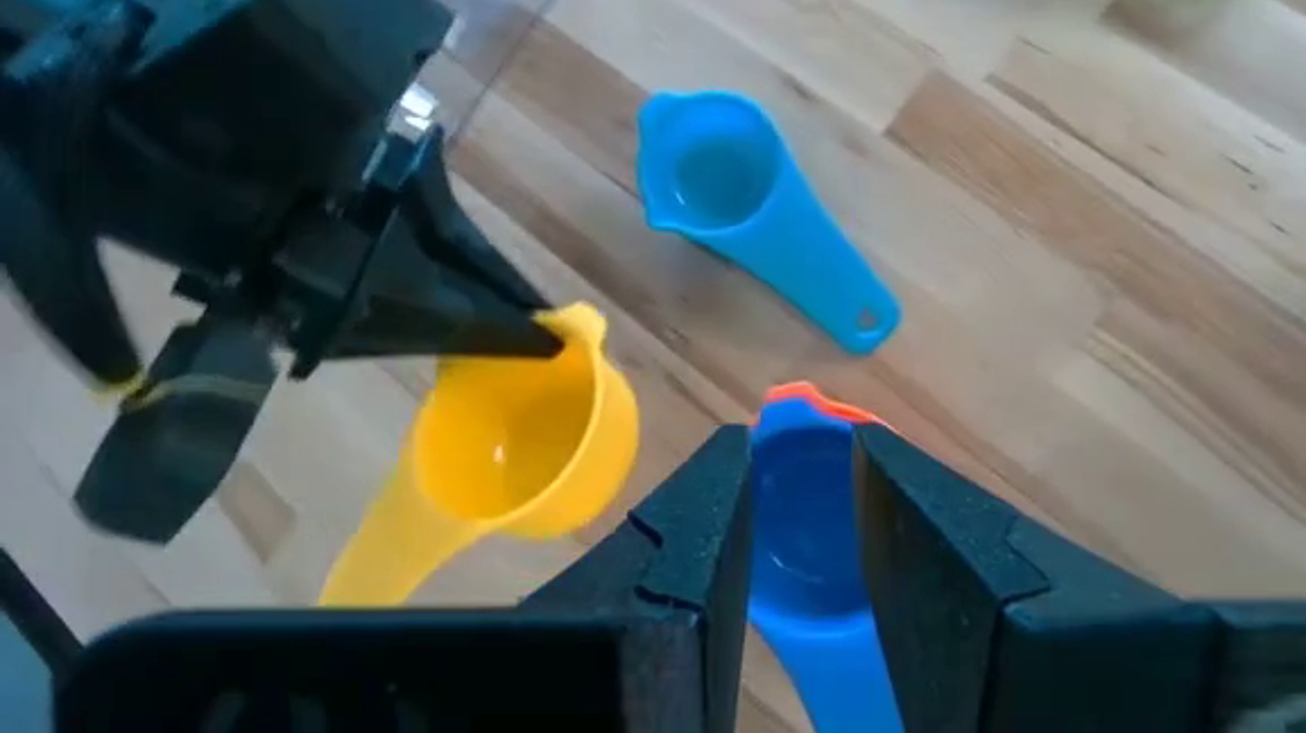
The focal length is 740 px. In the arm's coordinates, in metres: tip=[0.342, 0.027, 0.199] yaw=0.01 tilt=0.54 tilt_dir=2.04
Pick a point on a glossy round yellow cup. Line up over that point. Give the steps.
Glossy round yellow cup: pixel (521, 449)
Spot straight below the gripper: (891, 430)
Gap right in the picture ≈ -0.121 m
Gap up in the picture ≈ -0.006 m
Picture right, in the arm's axes = (cos(yaw), sin(yaw)) = (cos(0.01), sin(0.01)) = (1.000, 0.010)
Picture up, in the arm's axes = (-sin(yaw), cos(yaw)) = (-0.010, 1.000)
Move = gap right * picture right + gap up * picture up = -0.121 * (1.000, 0.010) + (-0.006) * (-0.010, 1.000) = (-0.121, -0.007) m
Target = tip + move = (0.342, 0.027) + (-0.121, -0.007) = (0.221, 0.020) m
Distance to move = sqrt((-0.121)^2 + (-0.007)^2) = 0.121 m
Lined up to begin with (within 0.02 m)? 0.121 >= 0.02, so no
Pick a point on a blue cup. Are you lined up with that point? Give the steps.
Blue cup: pixel (727, 193)
Spot straight below the gripper: (891, 430)
Gap right in the picture ≈ -0.066 m
Gap up in the picture ≈ 0.102 m
Picture right, in the arm's axes = (cos(yaw), sin(yaw)) = (cos(0.01), sin(0.01)) = (1.000, 0.010)
Picture up, in the arm's axes = (-sin(yaw), cos(yaw)) = (-0.010, 1.000)
Move = gap right * picture right + gap up * picture up = -0.066 * (1.000, 0.010) + 0.102 * (-0.010, 1.000) = (-0.067, 0.101) m
Target = tip + move = (0.342, 0.027) + (-0.067, 0.101) = (0.275, 0.128) m
Distance to move = sqrt((-0.067)^2 + 0.101^2) = 0.121 m
Lined up (within 0.02 m)? 0.121 >= 0.02, so no
